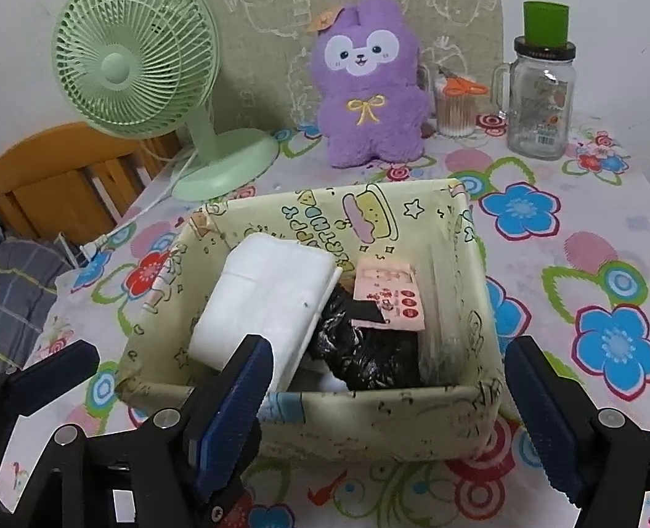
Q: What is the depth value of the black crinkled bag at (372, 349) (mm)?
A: 210 mm, roughly.
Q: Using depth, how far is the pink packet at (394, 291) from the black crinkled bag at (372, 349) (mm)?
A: It comes to 38 mm.
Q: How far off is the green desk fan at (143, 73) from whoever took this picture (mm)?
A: Looks like 325 mm.
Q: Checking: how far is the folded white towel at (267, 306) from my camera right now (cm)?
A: 20.5 cm from the camera.
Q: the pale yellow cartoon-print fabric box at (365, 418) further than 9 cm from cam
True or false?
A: true
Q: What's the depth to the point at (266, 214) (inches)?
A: Around 10.5 in.
